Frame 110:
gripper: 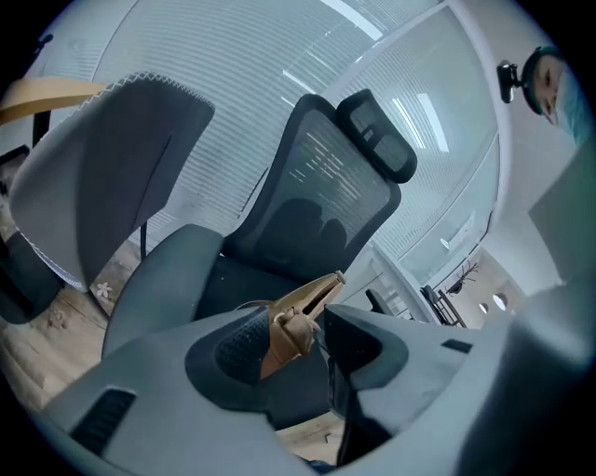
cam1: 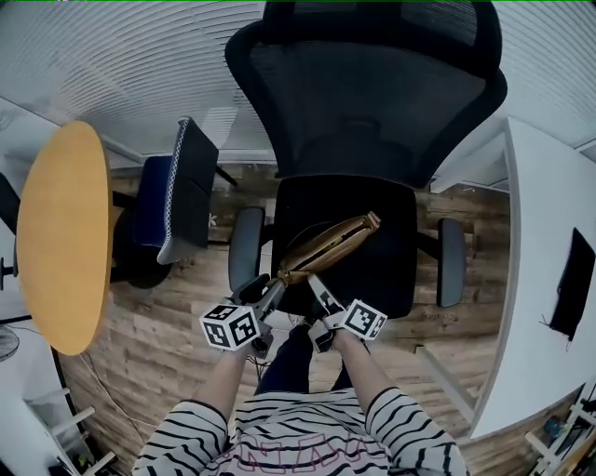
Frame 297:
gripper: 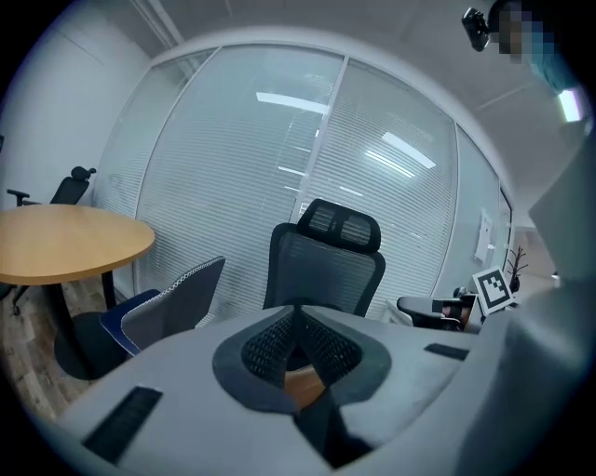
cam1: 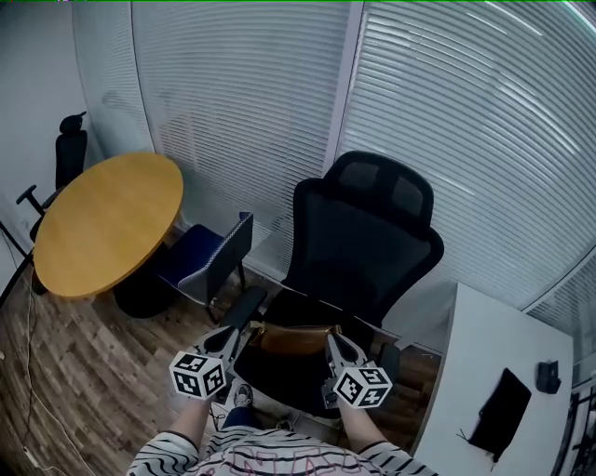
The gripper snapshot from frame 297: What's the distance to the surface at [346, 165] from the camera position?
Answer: 0.67 m
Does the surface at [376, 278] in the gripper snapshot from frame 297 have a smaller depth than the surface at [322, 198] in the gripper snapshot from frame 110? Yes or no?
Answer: no
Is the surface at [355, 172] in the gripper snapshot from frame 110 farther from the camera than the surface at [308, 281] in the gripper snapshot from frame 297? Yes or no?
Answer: no
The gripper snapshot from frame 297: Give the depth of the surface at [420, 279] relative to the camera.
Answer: 0.74 m
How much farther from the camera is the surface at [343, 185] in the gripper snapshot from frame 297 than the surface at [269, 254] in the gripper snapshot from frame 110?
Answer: 0.24 m
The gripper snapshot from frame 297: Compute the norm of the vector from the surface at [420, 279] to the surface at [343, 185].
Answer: 0.80 m
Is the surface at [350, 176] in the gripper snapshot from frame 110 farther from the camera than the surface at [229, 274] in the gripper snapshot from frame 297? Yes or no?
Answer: no
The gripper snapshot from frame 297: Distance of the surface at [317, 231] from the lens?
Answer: 0.59 m
